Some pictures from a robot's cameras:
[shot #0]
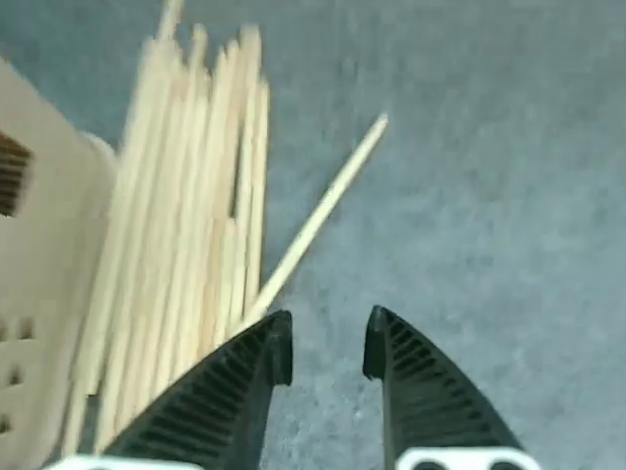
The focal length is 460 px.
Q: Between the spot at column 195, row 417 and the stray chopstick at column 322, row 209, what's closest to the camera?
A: the spot at column 195, row 417
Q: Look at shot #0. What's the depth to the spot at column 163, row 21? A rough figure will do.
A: ~233mm
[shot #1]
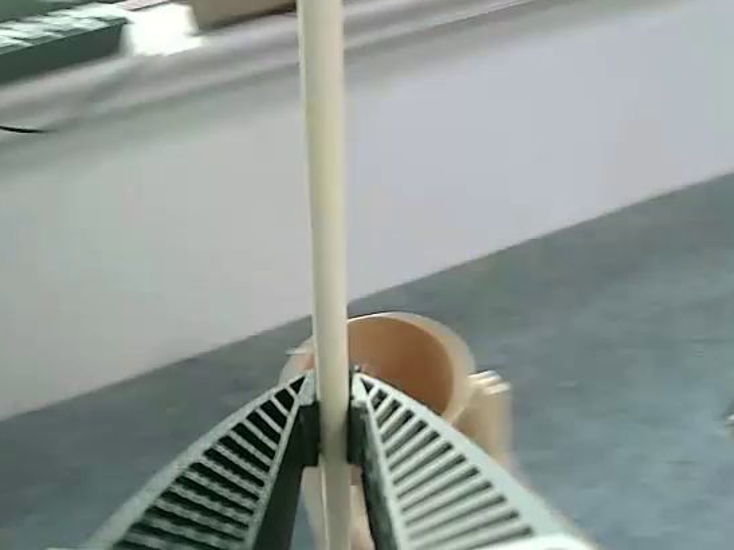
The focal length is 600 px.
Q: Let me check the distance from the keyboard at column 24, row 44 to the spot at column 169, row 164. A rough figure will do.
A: ~120mm
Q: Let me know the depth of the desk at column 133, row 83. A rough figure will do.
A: ~430mm
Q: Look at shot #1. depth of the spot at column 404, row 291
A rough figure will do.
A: ~562mm
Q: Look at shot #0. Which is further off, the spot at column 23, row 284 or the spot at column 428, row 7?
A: the spot at column 428, row 7
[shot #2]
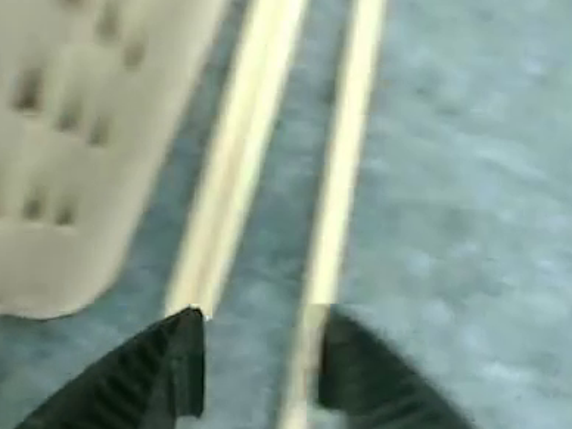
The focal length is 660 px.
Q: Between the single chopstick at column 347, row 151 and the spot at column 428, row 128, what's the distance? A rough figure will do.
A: ~19mm
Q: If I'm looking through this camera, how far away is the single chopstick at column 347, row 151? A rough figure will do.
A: ~154mm
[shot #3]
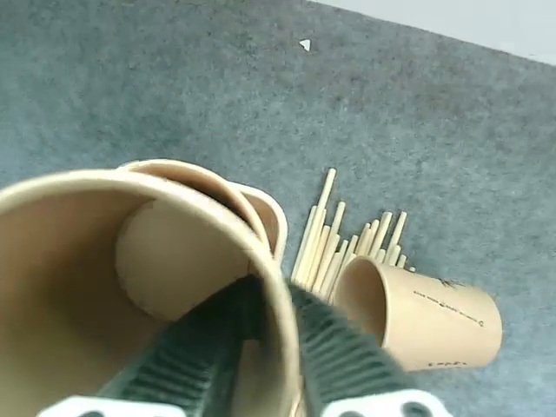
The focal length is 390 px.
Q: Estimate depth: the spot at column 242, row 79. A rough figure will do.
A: ~347mm
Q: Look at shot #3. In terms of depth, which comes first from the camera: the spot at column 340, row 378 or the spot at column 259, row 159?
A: the spot at column 340, row 378
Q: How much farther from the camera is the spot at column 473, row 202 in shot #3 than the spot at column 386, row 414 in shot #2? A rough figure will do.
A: 220mm
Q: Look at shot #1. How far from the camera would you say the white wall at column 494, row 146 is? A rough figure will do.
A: ~570mm
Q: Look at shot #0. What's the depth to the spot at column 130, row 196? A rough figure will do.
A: ~210mm
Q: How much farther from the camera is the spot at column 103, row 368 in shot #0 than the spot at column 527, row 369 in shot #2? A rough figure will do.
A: 46mm
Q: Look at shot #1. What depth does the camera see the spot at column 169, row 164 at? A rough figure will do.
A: ~470mm
